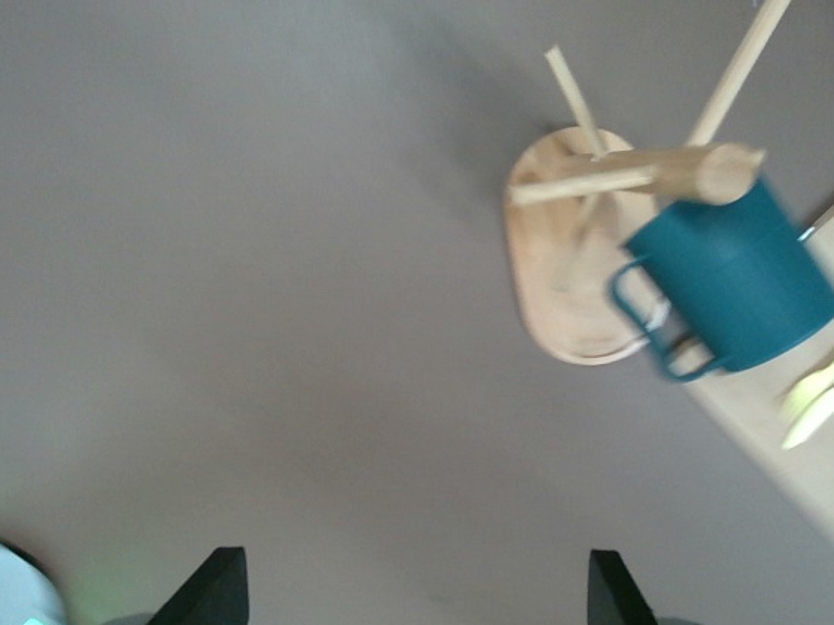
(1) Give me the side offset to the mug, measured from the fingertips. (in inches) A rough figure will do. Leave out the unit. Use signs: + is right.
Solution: 6
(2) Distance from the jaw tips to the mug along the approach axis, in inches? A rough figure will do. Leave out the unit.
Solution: 5
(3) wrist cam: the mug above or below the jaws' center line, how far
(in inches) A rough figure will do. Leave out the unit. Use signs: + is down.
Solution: -4
